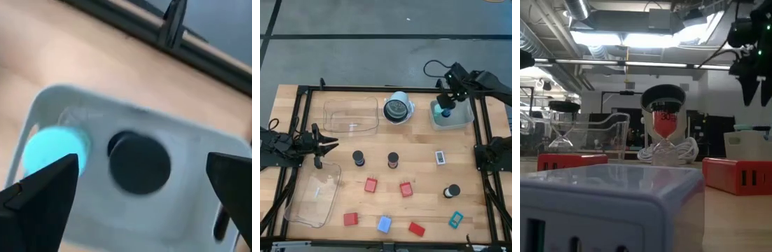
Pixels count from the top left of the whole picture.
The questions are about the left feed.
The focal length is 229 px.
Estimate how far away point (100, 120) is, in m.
0.263
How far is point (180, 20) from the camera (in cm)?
24.3
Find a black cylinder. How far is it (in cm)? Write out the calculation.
Position in the image: (139, 162)
Opposite edges: (109, 163), (170, 163)
Size in pixels = 170 - 109 = 61 px
Physical size ≈ 4.5 cm
Distance = focal length · physical size / size in pixels = 229 · 4.5 / 61 = 16.9 cm
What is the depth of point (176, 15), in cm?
24.1
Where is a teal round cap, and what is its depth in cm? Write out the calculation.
Position in the image: (54, 152)
Opposite edges: (23, 151), (87, 150)
Size in pixels = √((87 - 23)² + (151 - 150)²) = 64 px
Physical size ≈ 4.4 cm
Distance = focal length · physical size / size in pixels = 229 · 4.4 / 64 = 15.7 cm
